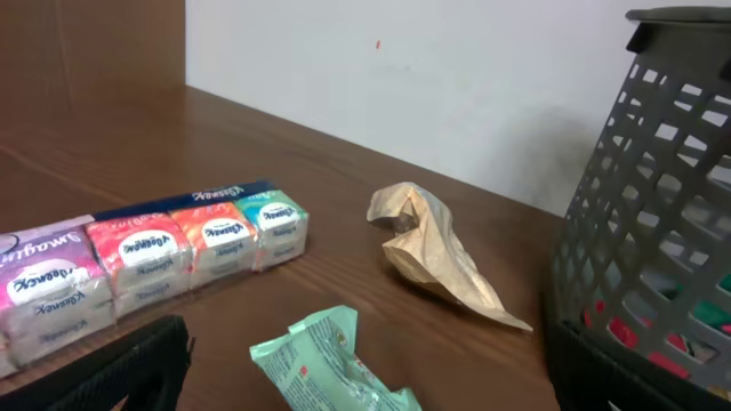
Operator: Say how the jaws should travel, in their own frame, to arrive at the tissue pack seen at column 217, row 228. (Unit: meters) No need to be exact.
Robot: 0.12 m to the left, 0.07 m down, 0.19 m forward
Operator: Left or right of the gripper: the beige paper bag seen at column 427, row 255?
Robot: right
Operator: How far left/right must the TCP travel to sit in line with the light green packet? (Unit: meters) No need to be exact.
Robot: 0.04 m to the left
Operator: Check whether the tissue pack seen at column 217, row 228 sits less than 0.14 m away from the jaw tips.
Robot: no
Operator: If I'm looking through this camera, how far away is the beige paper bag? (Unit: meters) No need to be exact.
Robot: 0.34 m
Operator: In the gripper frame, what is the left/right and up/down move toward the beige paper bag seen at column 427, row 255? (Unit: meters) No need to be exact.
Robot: 0.06 m to the right, 0.12 m down
